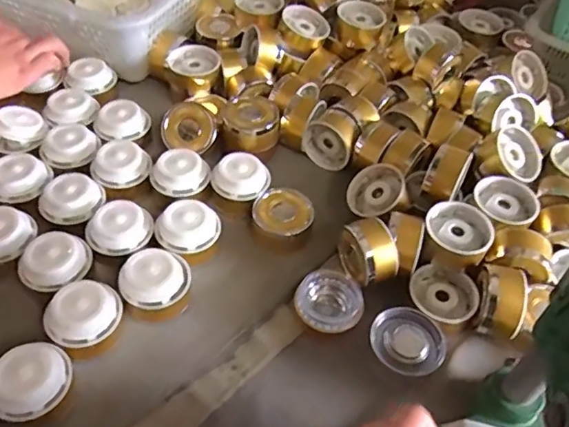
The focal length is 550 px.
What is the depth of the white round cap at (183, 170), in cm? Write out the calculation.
Opposite edges: (150, 173), (210, 173)
True span ~ 6.9 cm
Span in pixels = 210 - 150 = 60 px
Depth = focal length * true span / span in pixels = 550 * 6.9 / 60 = 63.2 cm
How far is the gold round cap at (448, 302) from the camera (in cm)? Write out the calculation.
Opposite edges: (416, 269), (472, 317)
True span ~ 7.5 cm
Span in pixels = sqrt((472 - 416)**2 + (317 - 269)**2) = 74 px
Depth = focal length * true span / span in pixels = 550 * 7.5 / 74 = 55.7 cm
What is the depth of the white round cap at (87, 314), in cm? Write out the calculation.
Opposite edges: (43, 314), (122, 314)
True span ~ 7.2 cm
Span in pixels = 122 - 43 = 79 px
Depth = focal length * true span / span in pixels = 550 * 7.2 / 79 = 50.1 cm
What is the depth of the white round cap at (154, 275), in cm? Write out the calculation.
Opposite edges: (117, 279), (191, 279)
True span ~ 7.1 cm
Span in pixels = 191 - 117 = 74 px
Depth = focal length * true span / span in pixels = 550 * 7.1 / 74 = 52.8 cm
